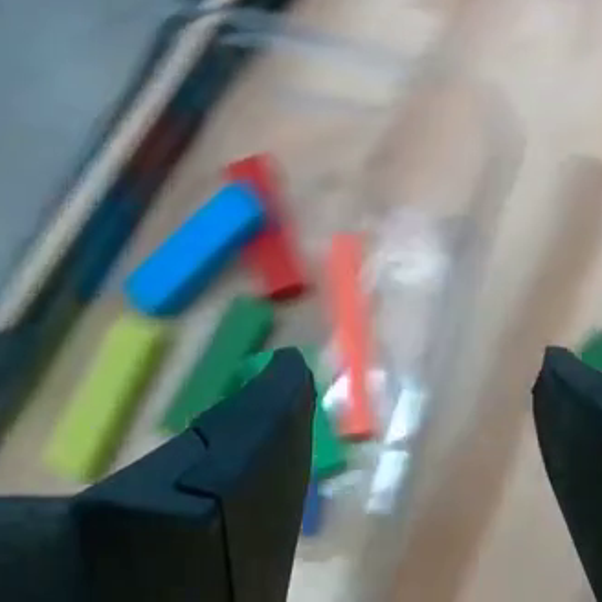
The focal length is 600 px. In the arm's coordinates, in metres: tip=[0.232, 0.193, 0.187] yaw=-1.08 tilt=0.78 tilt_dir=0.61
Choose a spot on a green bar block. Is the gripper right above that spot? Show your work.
Green bar block: pixel (331, 456)
Spot straight below the gripper: (437, 479)
Error right in the picture ≈ -0.046 m
Error up in the picture ≈ 0.009 m
Picture right, in the arm's axes = (cos(yaw), sin(yaw)) = (cos(-1.08), sin(-1.08)) = (0.471, -0.882)
Picture up, in the arm's axes = (-sin(yaw), cos(yaw)) = (0.882, 0.471)
Move = error right × picture right + error up × picture up = -0.046 × (0.471, -0.882) + 0.009 × (0.882, 0.471) = (-0.014, 0.045) m
Target = tip + move = (0.232, 0.193) + (-0.014, 0.045) = (0.218, 0.238) m
Distance to move = √((-0.014)² + 0.045²) = 0.047 m
Lined up (within 0.02 m)? 0.047 ≥ 0.02, so no
